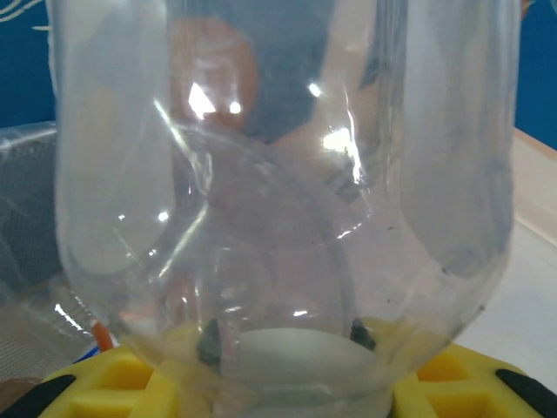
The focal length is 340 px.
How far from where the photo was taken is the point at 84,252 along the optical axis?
0.19 metres

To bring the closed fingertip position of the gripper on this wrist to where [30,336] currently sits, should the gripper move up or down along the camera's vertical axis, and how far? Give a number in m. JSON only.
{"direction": "down", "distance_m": 0.065}

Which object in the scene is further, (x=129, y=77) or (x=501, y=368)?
(x=129, y=77)

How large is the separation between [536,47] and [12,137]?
0.59 metres

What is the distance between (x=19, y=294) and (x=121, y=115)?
17.3 centimetres

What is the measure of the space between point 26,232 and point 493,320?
547 millimetres

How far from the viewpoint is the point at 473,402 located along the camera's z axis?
0.06 metres

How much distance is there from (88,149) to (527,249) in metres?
0.63

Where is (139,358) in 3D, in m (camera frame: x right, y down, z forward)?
(-0.029, 0.031, 0.071)

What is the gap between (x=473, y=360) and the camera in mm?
66

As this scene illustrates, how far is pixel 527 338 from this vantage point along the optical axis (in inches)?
18.07

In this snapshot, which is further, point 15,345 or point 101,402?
point 15,345

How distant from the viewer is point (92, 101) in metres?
0.20

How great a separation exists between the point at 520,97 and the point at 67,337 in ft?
2.07

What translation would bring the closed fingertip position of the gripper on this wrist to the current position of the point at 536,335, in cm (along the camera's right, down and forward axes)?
(35.0, 13.9, 36.9)

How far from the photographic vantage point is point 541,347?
1.487 feet

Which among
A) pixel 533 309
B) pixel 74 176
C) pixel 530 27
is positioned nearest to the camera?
pixel 74 176

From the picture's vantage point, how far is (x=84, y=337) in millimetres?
285

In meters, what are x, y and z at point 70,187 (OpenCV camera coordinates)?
(-0.120, -0.012, 0.196)

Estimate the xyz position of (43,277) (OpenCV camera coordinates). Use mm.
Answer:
(-190, 56, 274)

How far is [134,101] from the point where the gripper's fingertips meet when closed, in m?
0.17

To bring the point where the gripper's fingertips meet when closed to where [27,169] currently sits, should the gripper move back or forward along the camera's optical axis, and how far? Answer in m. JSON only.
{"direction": "forward", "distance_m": 0.123}

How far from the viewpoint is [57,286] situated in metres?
0.29

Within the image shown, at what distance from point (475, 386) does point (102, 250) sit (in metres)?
0.19

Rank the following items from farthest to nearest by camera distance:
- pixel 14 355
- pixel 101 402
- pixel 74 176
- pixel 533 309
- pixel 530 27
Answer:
1. pixel 533 309
2. pixel 530 27
3. pixel 14 355
4. pixel 74 176
5. pixel 101 402

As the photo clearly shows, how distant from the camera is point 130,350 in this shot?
7.2cm

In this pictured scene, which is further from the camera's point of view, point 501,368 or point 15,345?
point 15,345
